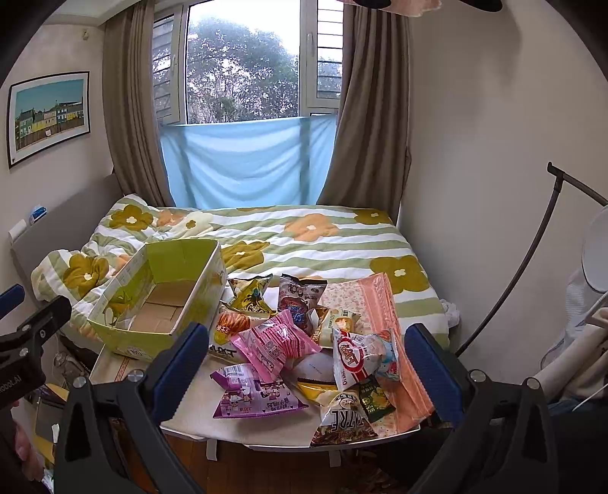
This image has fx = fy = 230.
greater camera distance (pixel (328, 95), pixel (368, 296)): pixel (328, 95)
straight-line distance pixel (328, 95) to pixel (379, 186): 0.8 metres
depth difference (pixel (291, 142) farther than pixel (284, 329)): 1.2 metres
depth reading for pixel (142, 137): 1.3 metres
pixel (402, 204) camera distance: 1.6 metres
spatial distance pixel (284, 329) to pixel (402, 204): 1.6 metres
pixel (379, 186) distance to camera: 1.6 metres
